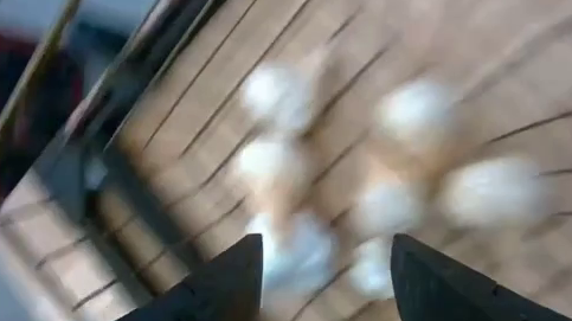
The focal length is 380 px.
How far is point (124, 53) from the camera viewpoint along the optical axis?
295mm

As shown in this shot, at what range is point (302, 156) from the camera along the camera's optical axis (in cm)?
26.9

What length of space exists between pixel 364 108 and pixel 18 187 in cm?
32.9

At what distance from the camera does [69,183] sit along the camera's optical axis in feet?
1.016

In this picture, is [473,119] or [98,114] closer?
[473,119]

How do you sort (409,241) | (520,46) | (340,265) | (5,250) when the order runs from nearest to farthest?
(409,241), (520,46), (340,265), (5,250)

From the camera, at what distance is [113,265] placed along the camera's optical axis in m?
0.321

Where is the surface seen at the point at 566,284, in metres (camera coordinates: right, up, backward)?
(0.168, -0.074, -0.218)

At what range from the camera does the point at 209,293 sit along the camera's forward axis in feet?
0.222

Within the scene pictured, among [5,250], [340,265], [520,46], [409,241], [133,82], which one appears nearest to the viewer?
[409,241]

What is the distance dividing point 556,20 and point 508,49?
2.6 cm

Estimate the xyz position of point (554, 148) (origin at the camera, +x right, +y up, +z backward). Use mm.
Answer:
(155, 7, -215)

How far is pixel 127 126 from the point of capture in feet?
1.042

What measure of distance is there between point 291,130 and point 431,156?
91 millimetres

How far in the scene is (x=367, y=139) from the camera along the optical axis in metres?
0.252

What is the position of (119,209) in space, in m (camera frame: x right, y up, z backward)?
(-0.140, -0.041, -0.322)

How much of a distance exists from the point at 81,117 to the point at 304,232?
198mm

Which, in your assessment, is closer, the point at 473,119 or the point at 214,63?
the point at 473,119

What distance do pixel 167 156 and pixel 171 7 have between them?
0.362 ft

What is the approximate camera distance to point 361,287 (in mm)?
262

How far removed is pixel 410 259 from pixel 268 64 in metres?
0.205

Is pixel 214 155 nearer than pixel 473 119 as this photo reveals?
No

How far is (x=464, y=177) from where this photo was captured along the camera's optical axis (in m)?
0.213
